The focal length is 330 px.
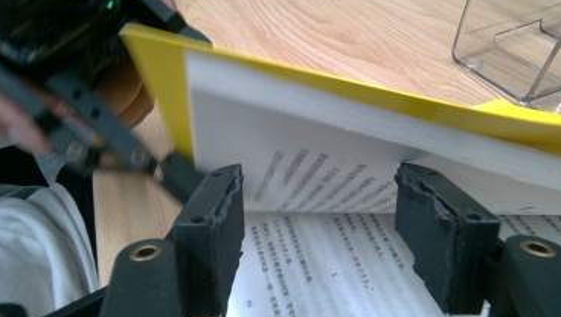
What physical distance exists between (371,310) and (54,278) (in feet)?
0.706

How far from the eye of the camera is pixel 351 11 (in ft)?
1.237

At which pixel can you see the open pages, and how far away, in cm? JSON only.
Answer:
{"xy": [352, 287], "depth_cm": 17.0}

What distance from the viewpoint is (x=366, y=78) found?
0.289m

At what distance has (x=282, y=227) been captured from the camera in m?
0.199

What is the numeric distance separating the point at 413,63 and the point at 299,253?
210mm

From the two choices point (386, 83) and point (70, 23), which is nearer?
point (70, 23)

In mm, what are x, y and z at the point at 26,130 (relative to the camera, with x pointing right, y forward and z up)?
(-98, 131, 11)

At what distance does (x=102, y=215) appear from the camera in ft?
0.724

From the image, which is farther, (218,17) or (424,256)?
(218,17)

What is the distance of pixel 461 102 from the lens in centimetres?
25.5

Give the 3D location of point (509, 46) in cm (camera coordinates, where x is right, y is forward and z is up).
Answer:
(21.0, 29.5, 10.3)

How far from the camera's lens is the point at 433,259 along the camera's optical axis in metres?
0.077

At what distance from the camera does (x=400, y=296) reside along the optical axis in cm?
16.4

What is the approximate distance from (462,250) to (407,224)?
2.4 centimetres

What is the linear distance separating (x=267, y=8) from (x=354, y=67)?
0.167 m

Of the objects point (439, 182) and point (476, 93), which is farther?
point (476, 93)

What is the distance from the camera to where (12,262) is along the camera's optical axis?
227 mm
